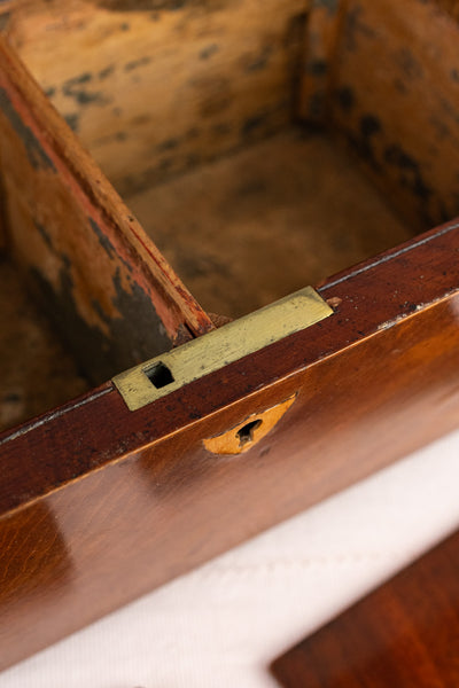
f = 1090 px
The camera sees the point at (342, 506) at a depth of 36.5 centimetres.
In camera coordinates, the brass hardware at (222, 346) has a depth of 25.6 centimetres.
The direct distance between the point at (342, 506) and the brass hardware at (222, 346) works out to 12.7 centimetres.
The direct distance between the point at (401, 315) and the point at (244, 393) works out to 4.3 centimetres.
The image puts the point at (244, 393) at a depth of 24.8 centimetres.
From the camera, the point at (62, 354) is more distant than the point at (401, 315) by 10.6 centimetres.
